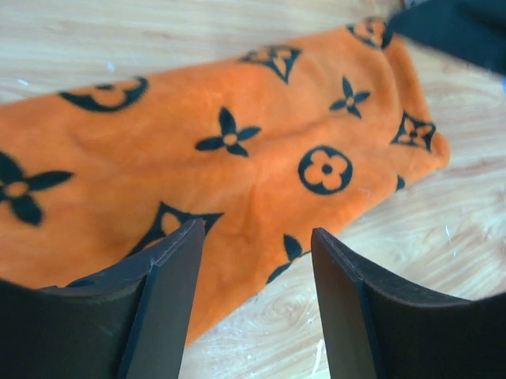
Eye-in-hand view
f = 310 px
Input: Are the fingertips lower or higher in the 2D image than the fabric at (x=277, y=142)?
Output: lower
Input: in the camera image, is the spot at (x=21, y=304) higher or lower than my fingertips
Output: lower
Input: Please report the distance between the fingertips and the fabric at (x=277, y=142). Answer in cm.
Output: approx 14.9 centimeters
